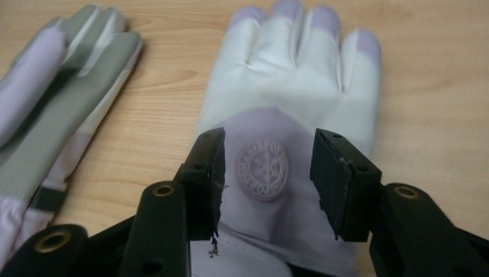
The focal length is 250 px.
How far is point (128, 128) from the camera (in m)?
0.198
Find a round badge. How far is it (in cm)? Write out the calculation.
Location: (263, 169)
Edge pixels: (262, 140), (262, 199)
Size in pixels = 199 − 140 = 59 px
Real size ≈ 2.6 cm
Distance from the camera = focal length × real size ÷ size in pixels = 250 × 2.6 ÷ 59 = 11.0 cm
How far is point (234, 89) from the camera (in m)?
0.139
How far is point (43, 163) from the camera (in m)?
0.165
